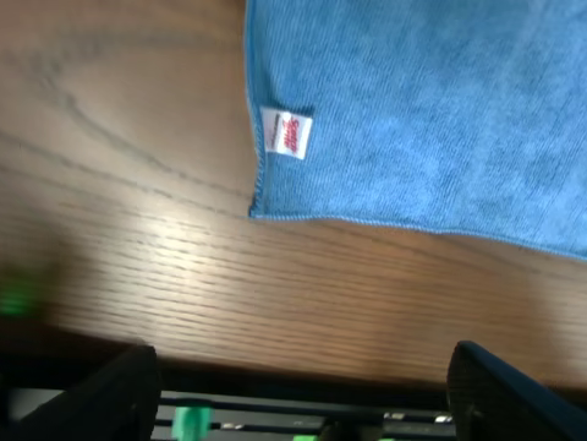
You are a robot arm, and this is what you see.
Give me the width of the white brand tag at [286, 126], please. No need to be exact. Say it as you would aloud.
two centimetres
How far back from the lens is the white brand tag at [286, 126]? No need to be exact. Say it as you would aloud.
twenty centimetres
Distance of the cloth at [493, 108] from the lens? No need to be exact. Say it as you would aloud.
twenty-one centimetres
